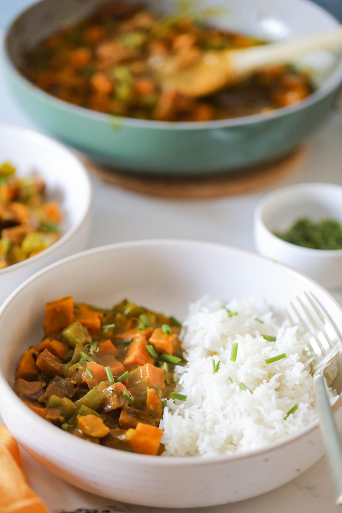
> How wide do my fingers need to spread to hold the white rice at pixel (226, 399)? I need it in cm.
8.7 centimetres.
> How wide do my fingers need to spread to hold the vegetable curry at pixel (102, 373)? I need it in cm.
9.0 centimetres.
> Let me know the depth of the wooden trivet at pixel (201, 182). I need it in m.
0.654 metres.
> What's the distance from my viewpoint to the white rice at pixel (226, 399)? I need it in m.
0.415 metres.
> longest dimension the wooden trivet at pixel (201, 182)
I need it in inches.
6.9 inches.
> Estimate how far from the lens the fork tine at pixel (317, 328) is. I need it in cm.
45.3 centimetres.
